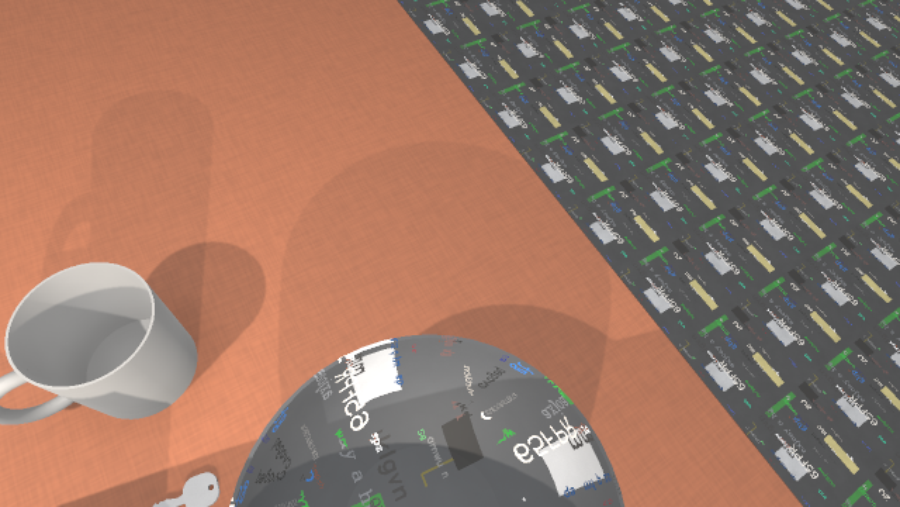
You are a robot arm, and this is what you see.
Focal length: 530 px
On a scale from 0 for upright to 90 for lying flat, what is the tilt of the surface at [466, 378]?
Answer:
24 degrees
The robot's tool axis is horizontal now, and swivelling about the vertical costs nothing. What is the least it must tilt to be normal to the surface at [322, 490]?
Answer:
46 degrees
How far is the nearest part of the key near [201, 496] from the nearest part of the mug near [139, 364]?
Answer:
5.7 cm
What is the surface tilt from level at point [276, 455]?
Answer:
76 degrees
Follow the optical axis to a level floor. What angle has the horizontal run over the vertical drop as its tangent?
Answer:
30 degrees
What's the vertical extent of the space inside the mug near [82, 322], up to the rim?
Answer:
9.0 cm
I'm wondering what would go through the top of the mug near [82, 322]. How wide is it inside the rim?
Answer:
8.1 cm
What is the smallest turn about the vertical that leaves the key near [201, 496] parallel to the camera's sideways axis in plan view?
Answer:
22 degrees
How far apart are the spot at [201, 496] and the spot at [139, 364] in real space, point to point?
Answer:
10.9 cm
